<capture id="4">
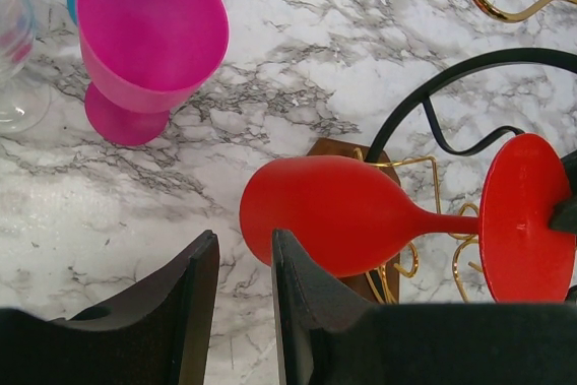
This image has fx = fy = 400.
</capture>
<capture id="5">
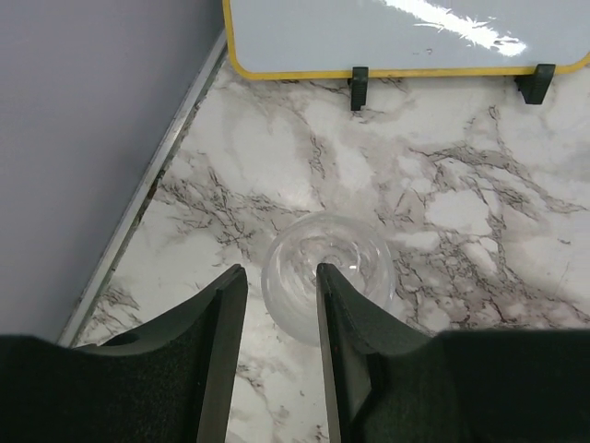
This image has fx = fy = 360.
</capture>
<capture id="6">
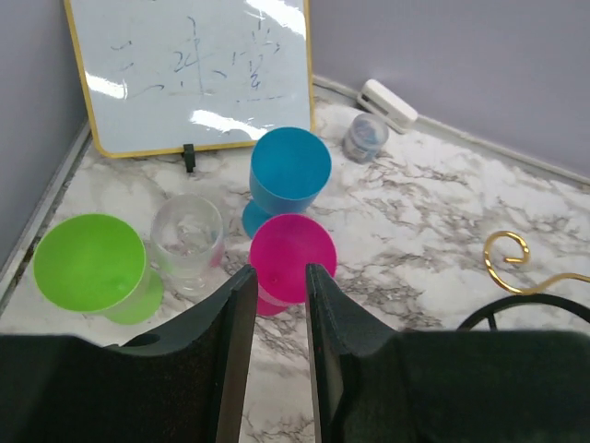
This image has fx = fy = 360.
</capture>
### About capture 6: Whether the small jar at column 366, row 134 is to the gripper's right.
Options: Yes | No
Yes

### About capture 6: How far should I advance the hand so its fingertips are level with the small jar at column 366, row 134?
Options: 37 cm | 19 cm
37 cm

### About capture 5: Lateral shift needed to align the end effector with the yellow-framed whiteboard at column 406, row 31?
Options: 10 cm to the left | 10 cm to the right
10 cm to the right

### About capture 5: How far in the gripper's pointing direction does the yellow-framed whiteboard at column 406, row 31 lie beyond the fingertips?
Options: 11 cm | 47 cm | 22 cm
22 cm

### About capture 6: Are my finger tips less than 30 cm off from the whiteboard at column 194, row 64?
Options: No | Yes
No

